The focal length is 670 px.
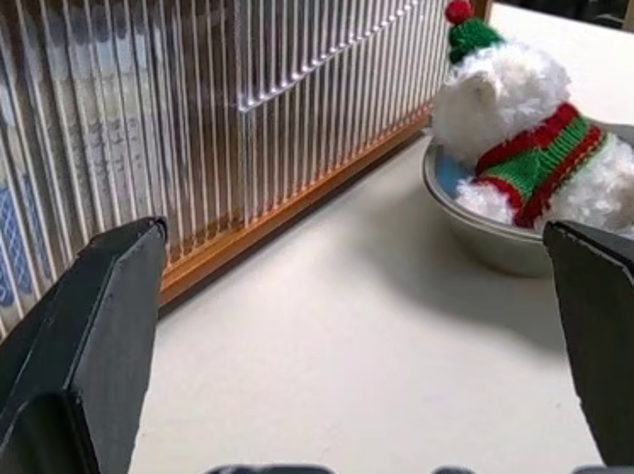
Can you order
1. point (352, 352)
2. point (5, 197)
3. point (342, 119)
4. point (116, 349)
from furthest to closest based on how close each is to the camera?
point (342, 119)
point (352, 352)
point (5, 197)
point (116, 349)

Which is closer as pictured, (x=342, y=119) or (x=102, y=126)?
(x=102, y=126)

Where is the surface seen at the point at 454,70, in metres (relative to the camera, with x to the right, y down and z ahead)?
(0.068, -0.083, 0.330)

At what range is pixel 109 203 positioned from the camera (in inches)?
9.76

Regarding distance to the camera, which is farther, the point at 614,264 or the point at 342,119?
the point at 342,119

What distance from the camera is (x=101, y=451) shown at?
7.4 centimetres

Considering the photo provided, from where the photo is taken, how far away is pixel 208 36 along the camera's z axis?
257 mm

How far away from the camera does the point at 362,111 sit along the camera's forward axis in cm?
36.7

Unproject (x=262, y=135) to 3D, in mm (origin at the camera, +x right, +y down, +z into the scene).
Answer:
(-25, -47, 305)

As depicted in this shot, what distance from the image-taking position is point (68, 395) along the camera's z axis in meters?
0.068

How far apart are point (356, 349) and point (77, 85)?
0.147 metres

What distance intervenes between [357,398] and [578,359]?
0.533 ft

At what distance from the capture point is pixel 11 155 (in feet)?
0.683

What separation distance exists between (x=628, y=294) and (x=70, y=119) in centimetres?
18.9

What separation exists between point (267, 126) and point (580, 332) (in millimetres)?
225

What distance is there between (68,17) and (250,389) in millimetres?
147

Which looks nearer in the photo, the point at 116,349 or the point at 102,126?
the point at 116,349

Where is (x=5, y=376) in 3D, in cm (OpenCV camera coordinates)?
(-3.2, 1.4, 6.9)

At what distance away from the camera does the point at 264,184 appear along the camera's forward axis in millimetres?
319

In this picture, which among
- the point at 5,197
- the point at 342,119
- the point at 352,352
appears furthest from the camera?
the point at 342,119

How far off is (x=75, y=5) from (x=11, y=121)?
0.042 metres

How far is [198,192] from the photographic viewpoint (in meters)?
0.285

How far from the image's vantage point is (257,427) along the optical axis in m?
0.242
